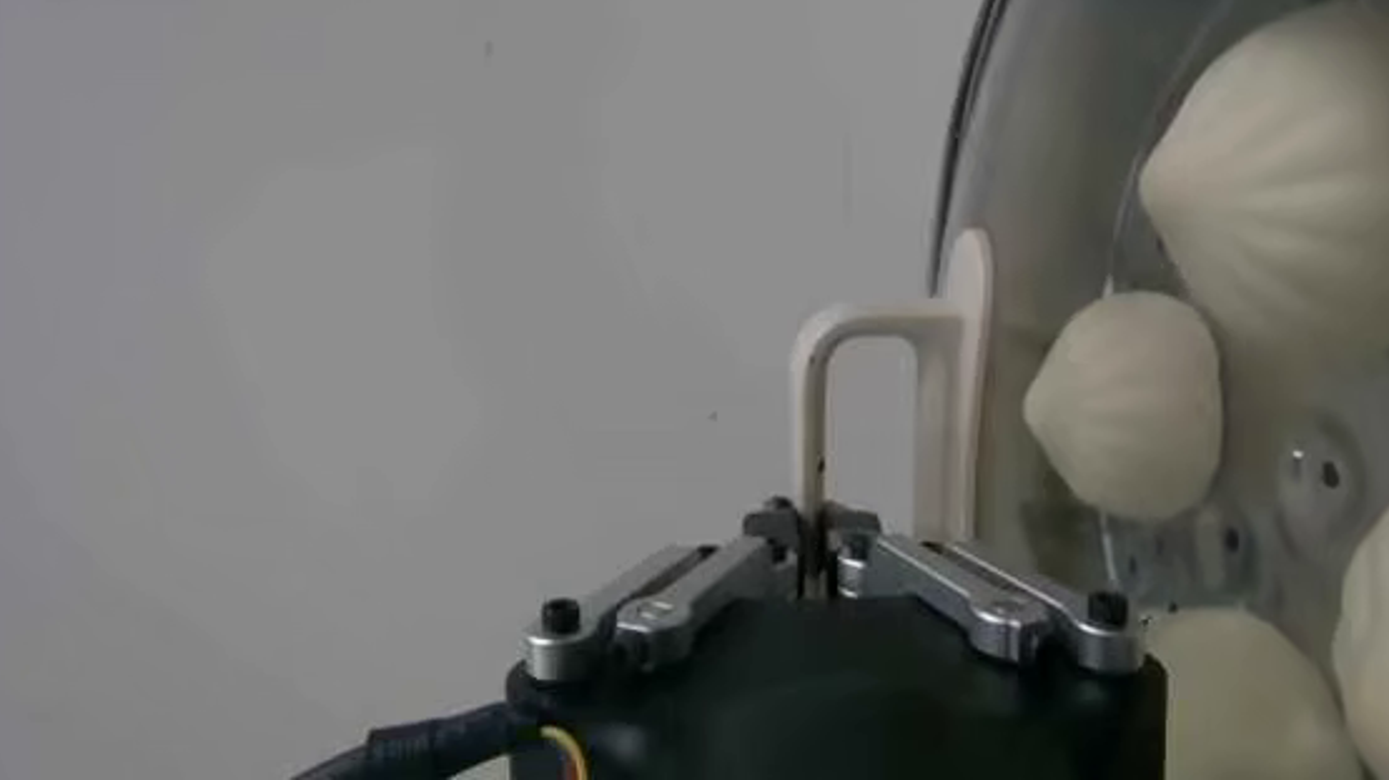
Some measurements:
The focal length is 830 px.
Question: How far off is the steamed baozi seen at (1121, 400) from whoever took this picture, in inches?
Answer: 10.1in.

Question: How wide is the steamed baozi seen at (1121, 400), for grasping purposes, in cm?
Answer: 6.1cm.

